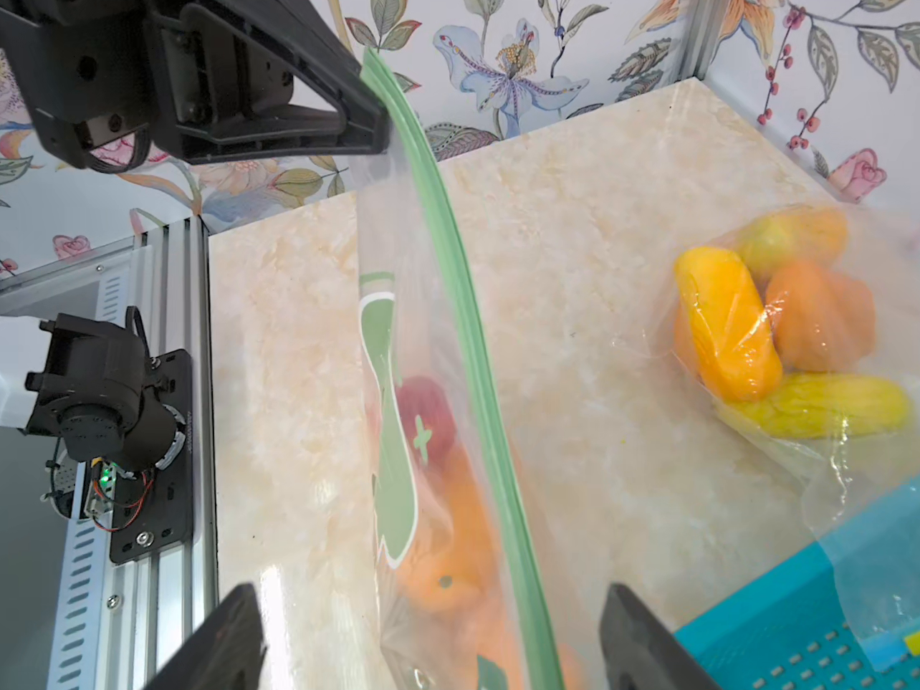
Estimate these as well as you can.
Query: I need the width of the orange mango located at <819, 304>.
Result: 74 millimeters
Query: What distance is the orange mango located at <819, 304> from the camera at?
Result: 317 millimeters
